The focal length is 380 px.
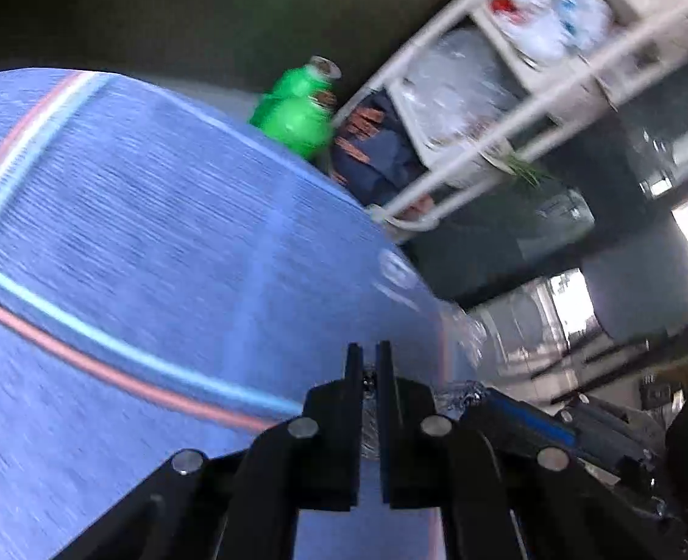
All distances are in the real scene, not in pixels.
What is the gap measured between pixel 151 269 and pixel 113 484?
0.338ft

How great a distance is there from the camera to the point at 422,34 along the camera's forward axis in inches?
28.68

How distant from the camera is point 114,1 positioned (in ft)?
1.782

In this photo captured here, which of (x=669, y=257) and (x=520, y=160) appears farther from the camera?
(x=669, y=257)

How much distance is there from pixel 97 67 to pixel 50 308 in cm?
95.1

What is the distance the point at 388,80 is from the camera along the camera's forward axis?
2.699ft

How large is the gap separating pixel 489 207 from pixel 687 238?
0.856 m

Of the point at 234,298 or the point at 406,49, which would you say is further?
the point at 406,49

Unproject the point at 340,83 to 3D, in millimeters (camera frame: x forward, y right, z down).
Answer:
(1058, -17, -610)

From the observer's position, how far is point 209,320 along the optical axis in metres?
0.177

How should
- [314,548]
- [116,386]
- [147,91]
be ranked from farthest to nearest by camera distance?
[147,91] > [314,548] > [116,386]

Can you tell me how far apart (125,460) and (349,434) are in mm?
113

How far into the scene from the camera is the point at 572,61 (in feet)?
1.634

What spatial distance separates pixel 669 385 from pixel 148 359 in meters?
4.496

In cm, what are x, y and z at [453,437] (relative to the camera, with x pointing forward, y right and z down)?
(7.8, 2.4, 3.6)

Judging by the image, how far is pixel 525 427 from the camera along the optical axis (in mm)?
132

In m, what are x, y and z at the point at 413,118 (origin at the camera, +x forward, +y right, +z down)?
(0.795, 0.156, -0.369)

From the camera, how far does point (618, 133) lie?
0.627 m

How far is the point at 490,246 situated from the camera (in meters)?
0.932

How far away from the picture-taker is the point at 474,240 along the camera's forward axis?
3.175ft

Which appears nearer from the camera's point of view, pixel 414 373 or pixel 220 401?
pixel 220 401

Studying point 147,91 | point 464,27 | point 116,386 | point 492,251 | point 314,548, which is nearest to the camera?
point 116,386

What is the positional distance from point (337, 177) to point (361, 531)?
842 mm
